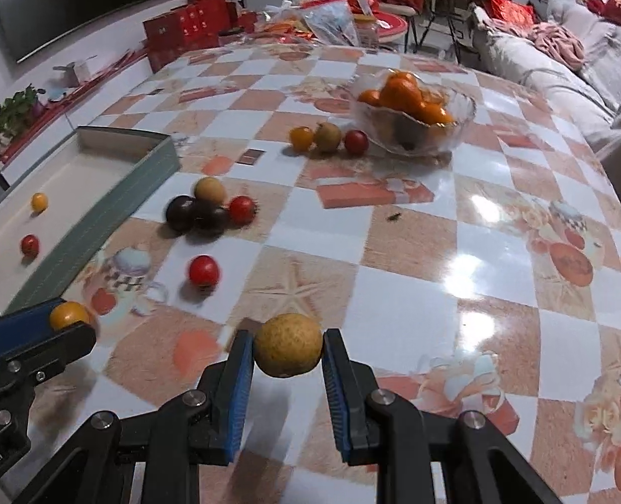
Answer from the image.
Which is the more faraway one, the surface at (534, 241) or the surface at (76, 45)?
surface at (76, 45)
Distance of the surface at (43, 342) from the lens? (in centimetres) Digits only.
9.4
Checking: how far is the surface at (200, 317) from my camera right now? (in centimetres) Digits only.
17.8
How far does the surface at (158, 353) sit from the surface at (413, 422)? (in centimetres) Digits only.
15.3
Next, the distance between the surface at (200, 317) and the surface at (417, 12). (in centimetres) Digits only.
270.8
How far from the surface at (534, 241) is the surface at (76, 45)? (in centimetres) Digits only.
256.8
